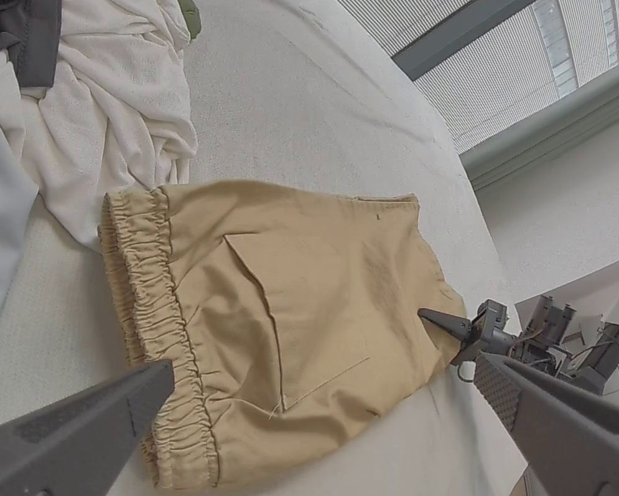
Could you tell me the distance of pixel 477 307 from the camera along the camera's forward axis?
25.76 inches

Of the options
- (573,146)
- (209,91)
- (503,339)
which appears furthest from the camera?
(573,146)

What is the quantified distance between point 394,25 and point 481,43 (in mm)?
417

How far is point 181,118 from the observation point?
0.676ft

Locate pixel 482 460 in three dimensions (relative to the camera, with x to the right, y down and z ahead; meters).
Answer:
(0.269, 0.346, 0.433)

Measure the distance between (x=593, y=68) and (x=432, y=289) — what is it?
1870 mm

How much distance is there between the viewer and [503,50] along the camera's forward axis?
1177 millimetres

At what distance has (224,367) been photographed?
172 mm

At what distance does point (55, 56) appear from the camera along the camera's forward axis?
0.453 feet

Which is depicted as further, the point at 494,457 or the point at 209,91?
the point at 494,457

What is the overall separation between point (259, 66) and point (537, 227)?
197.7 cm

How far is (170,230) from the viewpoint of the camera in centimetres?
16.8

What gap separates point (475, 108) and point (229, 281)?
177.8 centimetres

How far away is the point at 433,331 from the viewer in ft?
1.34

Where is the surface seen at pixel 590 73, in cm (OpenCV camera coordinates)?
(155.9, -90.6, 124.2)

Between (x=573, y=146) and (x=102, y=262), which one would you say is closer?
(x=102, y=262)

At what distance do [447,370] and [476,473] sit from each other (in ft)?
0.57

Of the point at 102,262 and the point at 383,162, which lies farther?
the point at 383,162

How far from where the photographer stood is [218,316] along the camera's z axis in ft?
0.58

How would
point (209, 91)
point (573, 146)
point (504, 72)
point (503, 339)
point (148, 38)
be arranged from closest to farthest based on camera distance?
point (148, 38), point (209, 91), point (503, 339), point (504, 72), point (573, 146)

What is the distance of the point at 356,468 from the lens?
260 millimetres

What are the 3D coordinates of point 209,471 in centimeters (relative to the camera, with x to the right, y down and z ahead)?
(-4.9, 11.1, 14.1)

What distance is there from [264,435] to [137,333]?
88mm
